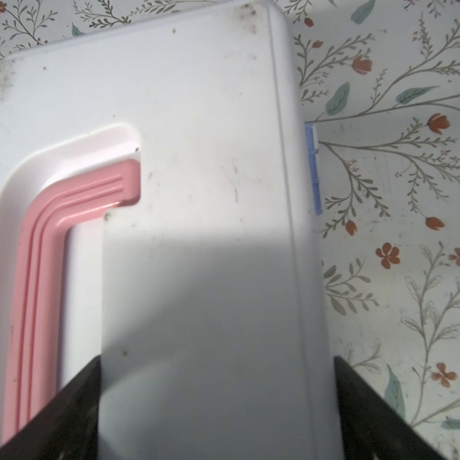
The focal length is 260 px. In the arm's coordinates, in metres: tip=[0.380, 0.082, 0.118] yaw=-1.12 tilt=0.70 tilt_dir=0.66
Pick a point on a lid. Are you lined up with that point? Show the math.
Lid: at (203, 159)
Spot straight below the gripper: (216, 371)
Gap right in the picture ≈ -0.002 m
Gap up in the picture ≈ 0.070 m
Picture right, in the arm's axes = (cos(yaw), sin(yaw)) = (cos(-1.12), sin(-1.12)) = (0.436, -0.900)
Picture up, in the arm's axes = (-sin(yaw), cos(yaw)) = (0.900, 0.436)
Move = gap right × picture right + gap up × picture up = -0.002 × (0.436, -0.900) + 0.070 × (0.900, 0.436) = (0.062, 0.032) m
Goal = tip + move = (0.380, 0.082) + (0.062, 0.032) = (0.442, 0.114) m
Length of the move = √(0.062² + 0.032²) = 0.070 m
Lined up (within 0.02 m)? 0.070 ≥ 0.02, so no
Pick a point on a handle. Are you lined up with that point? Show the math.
Handle: at (40, 279)
Spot straight below the gripper: (216, 371)
Gap right in the picture ≈ -0.066 m
Gap up in the picture ≈ 0.032 m
Picture right, in the arm's axes = (cos(yaw), sin(yaw)) = (cos(-1.12), sin(-1.12)) = (0.436, -0.900)
Picture up, in the arm's axes = (-sin(yaw), cos(yaw)) = (0.900, 0.436)
Move = gap right × picture right + gap up × picture up = -0.066 × (0.436, -0.900) + 0.032 × (0.900, 0.436) = (0.000, 0.073) m
Goal = tip + move = (0.380, 0.082) + (0.000, 0.073) = (0.380, 0.155) m
Length of the move = √(0.000² + 0.073²) = 0.073 m
Lined up (within 0.02 m)? 0.073 ≥ 0.02, so no
